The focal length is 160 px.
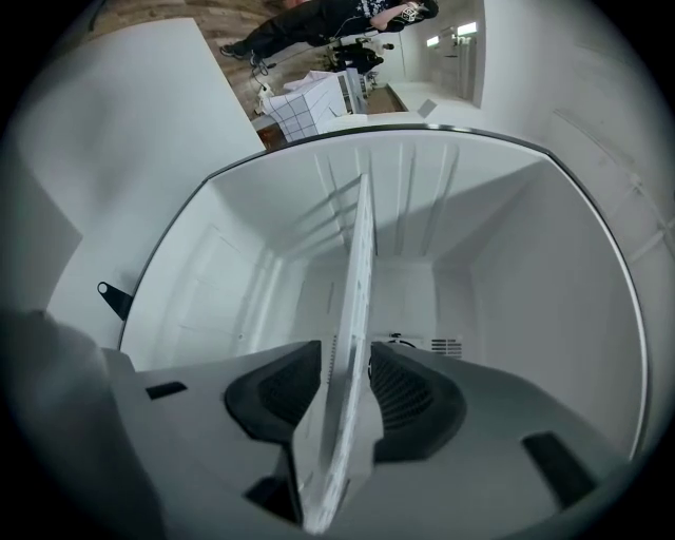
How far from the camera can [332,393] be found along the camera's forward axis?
0.255 ft

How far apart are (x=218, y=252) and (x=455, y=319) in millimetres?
363

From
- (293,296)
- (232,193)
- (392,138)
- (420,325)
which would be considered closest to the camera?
(392,138)

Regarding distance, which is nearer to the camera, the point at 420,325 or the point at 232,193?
the point at 232,193

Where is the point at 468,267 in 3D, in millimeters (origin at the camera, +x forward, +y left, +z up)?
(234, -218, 5)

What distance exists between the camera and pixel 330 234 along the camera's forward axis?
22.4cm

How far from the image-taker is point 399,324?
9.17 inches

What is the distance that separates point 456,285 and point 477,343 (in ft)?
0.324

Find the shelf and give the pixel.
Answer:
[352, 315]

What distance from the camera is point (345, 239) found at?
0.232 m

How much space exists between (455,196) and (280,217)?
21.8cm

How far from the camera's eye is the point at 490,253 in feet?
0.580

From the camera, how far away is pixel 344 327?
0.097m

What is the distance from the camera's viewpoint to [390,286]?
261mm

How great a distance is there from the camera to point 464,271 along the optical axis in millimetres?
235

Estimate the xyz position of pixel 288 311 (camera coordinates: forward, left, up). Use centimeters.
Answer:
(26.1, 9.3, -7.2)

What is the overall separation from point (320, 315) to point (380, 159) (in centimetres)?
22.9

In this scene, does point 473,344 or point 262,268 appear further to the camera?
point 262,268
